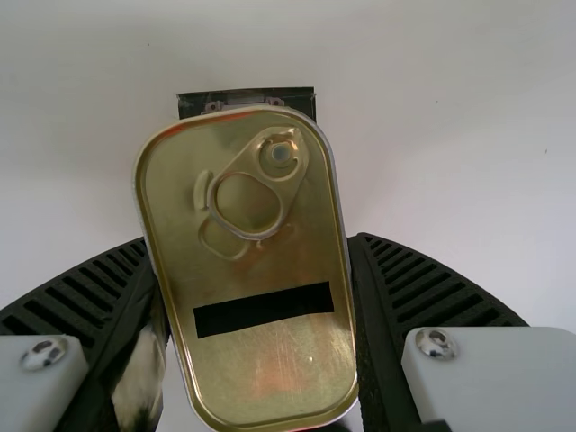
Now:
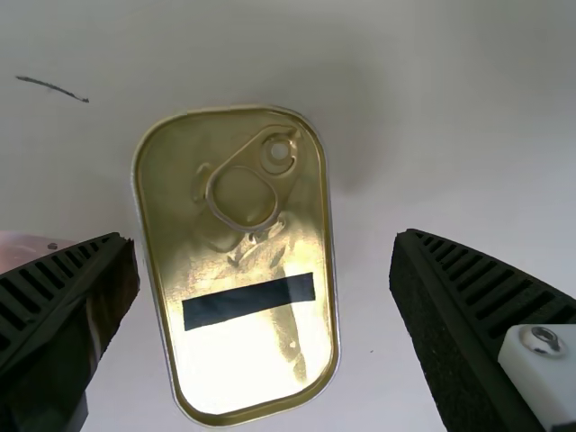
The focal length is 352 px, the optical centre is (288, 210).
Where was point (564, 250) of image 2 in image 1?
out of view
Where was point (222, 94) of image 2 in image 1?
out of view
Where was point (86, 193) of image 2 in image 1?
[297, 48]
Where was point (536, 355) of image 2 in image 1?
on the gripper
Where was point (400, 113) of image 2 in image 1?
out of view
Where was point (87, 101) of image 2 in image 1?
out of view
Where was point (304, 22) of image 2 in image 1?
out of view
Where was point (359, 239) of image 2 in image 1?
[507, 47]
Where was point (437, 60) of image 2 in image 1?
out of view
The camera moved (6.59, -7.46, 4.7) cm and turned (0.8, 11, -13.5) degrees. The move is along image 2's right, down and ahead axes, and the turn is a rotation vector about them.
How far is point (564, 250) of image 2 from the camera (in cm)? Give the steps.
Match in image 1: out of view, so can't triangulate
Estimated depth: about 20.5 cm
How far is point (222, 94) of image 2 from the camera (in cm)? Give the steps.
Match in image 1: out of view, so can't triangulate
Estimated depth: about 13.8 cm
